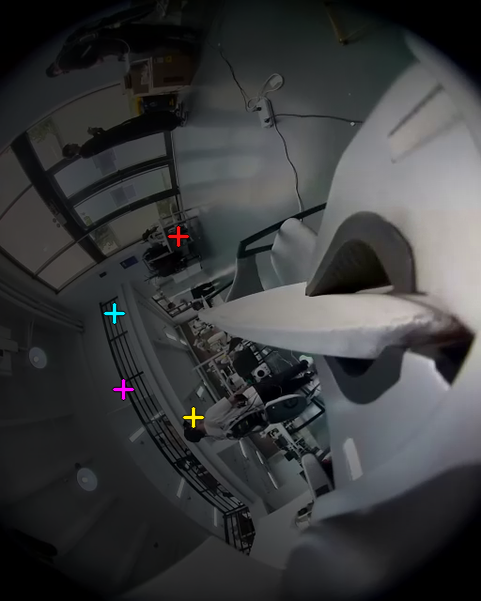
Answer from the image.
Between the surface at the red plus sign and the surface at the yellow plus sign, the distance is four hundred sixty-six centimetres.
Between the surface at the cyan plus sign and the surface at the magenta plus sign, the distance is two hundred twenty-four centimetres.
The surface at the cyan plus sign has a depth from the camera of three hundred fifty-three centimetres.
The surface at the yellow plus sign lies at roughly three hundred twenty centimetres from the camera.
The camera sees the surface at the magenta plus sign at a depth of two hundred ninety-two centimetres.
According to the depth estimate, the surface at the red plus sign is two hundred eighty-nine centimetres from the camera.
